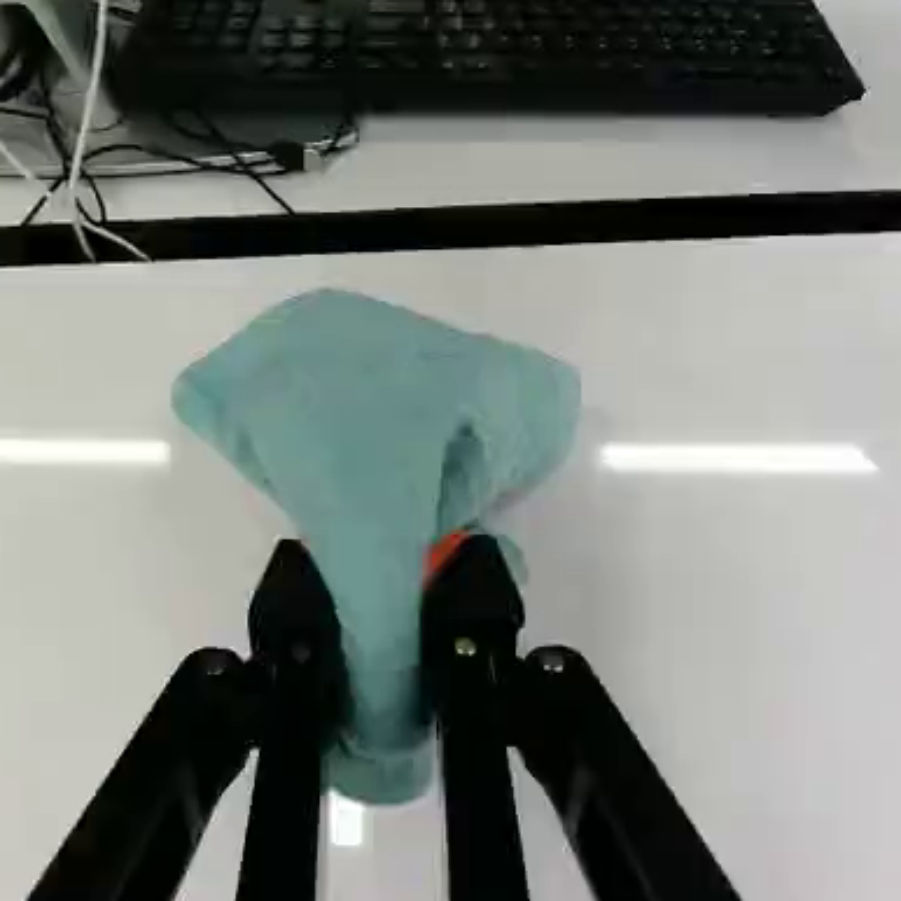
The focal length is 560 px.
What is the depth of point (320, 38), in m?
0.340
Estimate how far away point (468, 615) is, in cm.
13.0
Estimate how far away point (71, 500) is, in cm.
27.5
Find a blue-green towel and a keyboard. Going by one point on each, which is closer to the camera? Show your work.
Blue-green towel: pixel (381, 421), depth: about 15.4 cm
Keyboard: pixel (220, 40), depth: about 34.2 cm
Compare the depths: 15.4 < 34.2
Answer: blue-green towel
